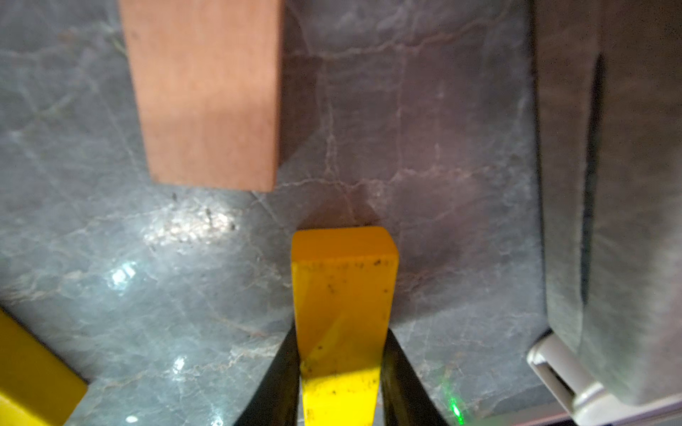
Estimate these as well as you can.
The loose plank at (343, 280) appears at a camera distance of 7.1 cm.
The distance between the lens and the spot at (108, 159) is 6.2 cm.
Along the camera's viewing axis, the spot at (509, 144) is 7.5 cm out.
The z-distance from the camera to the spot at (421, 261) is 9.1 cm.
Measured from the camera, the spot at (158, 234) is 7.1 cm away.
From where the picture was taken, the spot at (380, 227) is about 7.8 cm away.
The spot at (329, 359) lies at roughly 8.3 cm from the camera.
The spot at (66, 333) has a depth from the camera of 8.1 cm.
